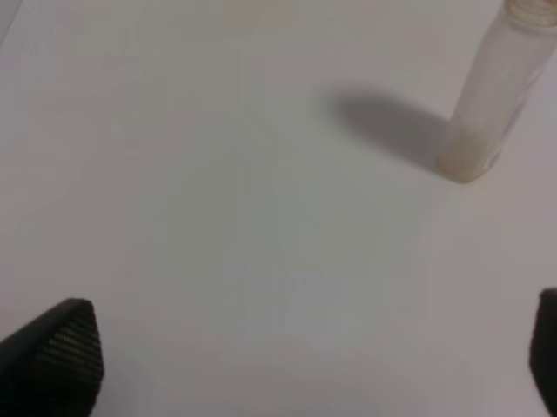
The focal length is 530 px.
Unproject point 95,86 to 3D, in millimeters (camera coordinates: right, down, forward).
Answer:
(-157, -103, 459)

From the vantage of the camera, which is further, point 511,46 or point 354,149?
point 354,149

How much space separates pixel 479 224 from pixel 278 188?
14.1 centimetres

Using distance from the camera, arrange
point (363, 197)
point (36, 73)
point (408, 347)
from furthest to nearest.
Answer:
1. point (36, 73)
2. point (363, 197)
3. point (408, 347)

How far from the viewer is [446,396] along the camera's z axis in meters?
0.288

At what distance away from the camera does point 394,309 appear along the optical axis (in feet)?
1.056

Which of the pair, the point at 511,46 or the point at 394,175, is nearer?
the point at 511,46

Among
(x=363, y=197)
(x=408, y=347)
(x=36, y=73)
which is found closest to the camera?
(x=408, y=347)

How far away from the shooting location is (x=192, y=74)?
472 mm

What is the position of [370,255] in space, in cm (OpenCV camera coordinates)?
(6.1, 3.3, 34.7)

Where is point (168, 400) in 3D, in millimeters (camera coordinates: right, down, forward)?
(-58, 104, 285)

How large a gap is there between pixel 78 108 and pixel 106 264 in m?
0.164

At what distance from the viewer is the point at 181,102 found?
1.465 feet

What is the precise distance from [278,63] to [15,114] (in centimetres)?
22.7

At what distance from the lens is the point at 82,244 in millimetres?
350

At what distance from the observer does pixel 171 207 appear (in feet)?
1.220

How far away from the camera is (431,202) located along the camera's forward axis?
0.378m

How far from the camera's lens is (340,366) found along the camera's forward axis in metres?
0.298

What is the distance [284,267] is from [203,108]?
0.562 feet

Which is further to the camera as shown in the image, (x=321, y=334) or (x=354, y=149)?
(x=354, y=149)

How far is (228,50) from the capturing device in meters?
0.496

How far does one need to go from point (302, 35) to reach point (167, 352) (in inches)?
13.32

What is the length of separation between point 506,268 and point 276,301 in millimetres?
151
